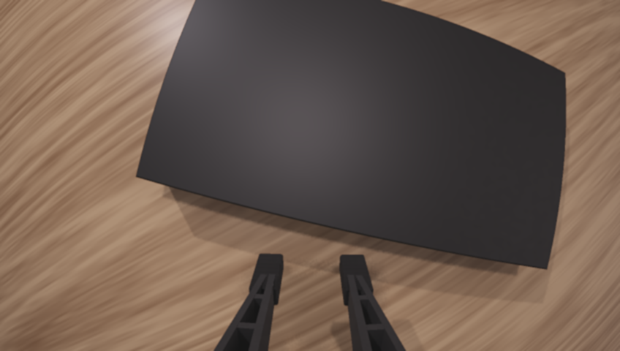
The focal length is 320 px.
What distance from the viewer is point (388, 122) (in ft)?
0.462

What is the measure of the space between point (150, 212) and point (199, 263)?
42mm

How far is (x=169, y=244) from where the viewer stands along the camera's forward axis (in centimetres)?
17.2

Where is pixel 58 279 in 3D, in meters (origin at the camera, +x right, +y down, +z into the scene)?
(-0.177, 0.073, 0.169)

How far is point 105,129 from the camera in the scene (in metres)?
0.178

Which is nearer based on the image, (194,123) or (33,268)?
(194,123)

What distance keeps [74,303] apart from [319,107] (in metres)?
0.207

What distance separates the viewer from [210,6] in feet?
0.477

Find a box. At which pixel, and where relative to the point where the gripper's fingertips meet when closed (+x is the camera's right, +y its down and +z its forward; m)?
(365, 125), offset (0.024, -0.056, 0.018)

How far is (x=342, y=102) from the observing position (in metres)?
0.141

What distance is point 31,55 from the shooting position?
18.3 cm

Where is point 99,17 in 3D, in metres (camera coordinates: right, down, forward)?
(-0.158, -0.119, 0.185)

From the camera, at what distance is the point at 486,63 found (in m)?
0.144

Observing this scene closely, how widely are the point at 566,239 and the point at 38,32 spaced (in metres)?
0.446

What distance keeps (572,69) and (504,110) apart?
0.411 ft

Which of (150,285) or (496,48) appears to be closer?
(496,48)

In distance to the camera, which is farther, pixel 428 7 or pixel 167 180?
pixel 428 7

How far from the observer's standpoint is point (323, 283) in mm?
171
